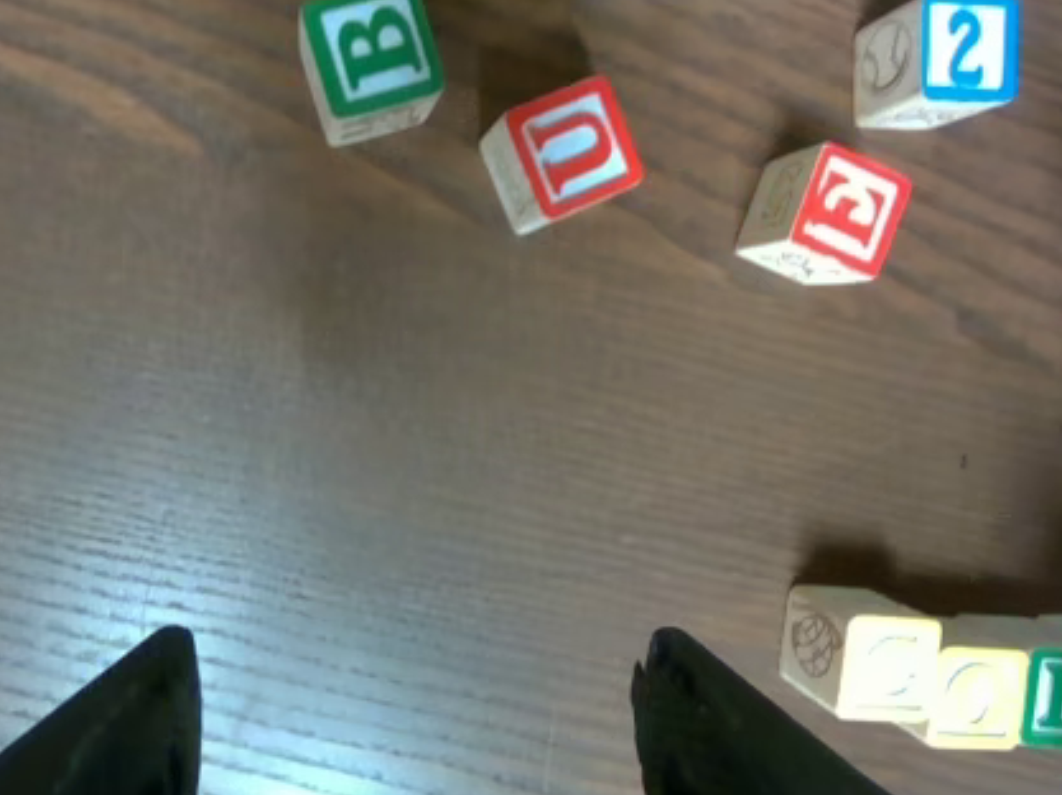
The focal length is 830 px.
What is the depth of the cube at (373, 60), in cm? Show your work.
Physical span ≈ 3.3 cm
Edges: (309, 79), (434, 43)
Span in the image = √((434 − 309)² + (79 − 43)²) = 130 px
Distance from the camera = focal length × physical span ÷ span in the image = 830 × 3.3 ÷ 130 = 21.1 cm
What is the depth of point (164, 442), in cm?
23.4
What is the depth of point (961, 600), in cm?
27.1
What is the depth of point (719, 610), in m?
0.26
